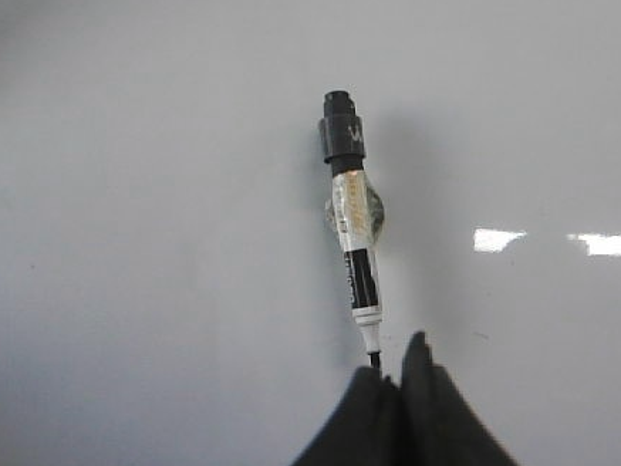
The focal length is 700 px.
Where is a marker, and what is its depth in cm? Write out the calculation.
Position in the image: (355, 202)
Edges: (333, 91), (379, 325)
Size in pixels = √((379 - 333)² + (325 - 91)²) = 238 px
Physical size ≈ 11.6 cm
Distance from the camera = focal length × physical size / size in pixels = 700 × 11.6 / 238 = 34.1 cm
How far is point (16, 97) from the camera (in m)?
0.375
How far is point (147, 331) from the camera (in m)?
0.363
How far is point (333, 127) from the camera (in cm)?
33.7
